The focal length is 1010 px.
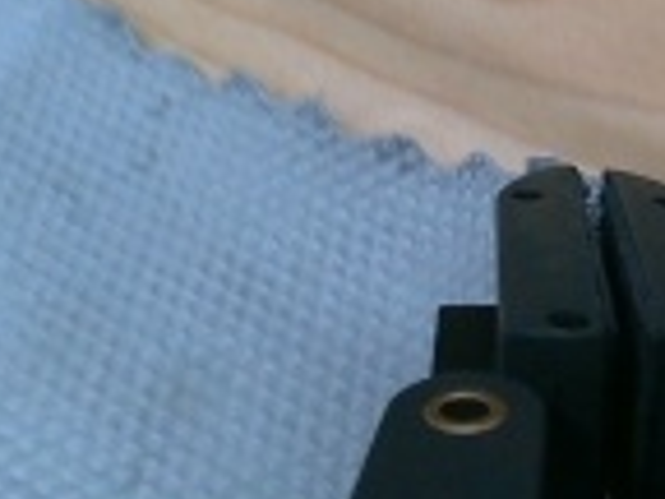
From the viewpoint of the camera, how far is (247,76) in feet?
0.518

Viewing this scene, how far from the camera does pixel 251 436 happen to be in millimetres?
118

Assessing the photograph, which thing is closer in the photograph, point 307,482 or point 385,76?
point 307,482

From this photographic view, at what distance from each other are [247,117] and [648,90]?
0.060 meters

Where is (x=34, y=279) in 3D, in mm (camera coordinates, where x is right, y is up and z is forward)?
(-39, -4, 145)

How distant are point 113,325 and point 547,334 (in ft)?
0.250

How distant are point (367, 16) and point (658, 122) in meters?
0.051

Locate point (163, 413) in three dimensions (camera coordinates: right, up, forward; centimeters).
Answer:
(-2.0, -2.0, 13.0)

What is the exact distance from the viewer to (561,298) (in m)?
0.082

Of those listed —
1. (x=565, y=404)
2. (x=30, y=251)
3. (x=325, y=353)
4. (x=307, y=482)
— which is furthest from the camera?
(x=30, y=251)

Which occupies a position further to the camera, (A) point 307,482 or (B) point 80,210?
(B) point 80,210

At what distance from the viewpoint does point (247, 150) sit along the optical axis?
15.0 cm

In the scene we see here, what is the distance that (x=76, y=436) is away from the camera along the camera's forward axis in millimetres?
131

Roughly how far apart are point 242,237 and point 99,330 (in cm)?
2.2

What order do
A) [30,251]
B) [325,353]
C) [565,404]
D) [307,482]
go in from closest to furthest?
[565,404]
[307,482]
[325,353]
[30,251]

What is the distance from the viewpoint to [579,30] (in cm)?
15.2

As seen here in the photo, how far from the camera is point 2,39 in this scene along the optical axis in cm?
17.1

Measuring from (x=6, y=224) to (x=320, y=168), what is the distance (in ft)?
0.147

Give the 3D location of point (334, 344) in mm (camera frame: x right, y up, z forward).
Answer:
(1, -12, 129)

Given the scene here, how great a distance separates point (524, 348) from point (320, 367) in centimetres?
5.2

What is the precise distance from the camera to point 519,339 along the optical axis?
0.254ft

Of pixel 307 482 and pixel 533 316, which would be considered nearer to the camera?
pixel 533 316

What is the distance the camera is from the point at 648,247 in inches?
3.45
